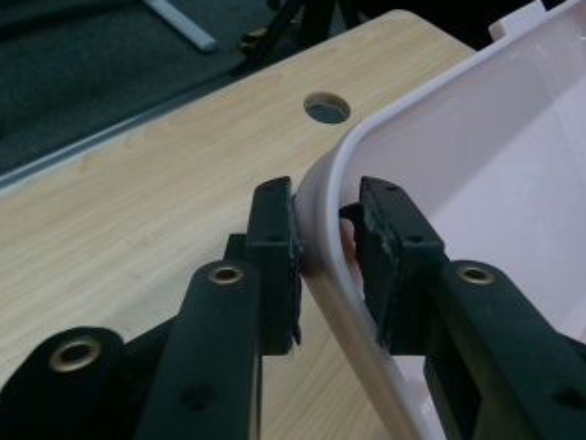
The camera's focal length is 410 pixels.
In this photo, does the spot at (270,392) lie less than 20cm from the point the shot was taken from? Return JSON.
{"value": false}
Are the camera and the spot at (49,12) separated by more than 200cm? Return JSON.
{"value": false}
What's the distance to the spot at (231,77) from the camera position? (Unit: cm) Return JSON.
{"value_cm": 145}
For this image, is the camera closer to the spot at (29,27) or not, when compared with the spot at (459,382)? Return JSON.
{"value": false}
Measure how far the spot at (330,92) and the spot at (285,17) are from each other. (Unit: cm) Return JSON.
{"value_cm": 103}
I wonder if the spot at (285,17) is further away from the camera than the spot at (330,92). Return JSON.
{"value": true}
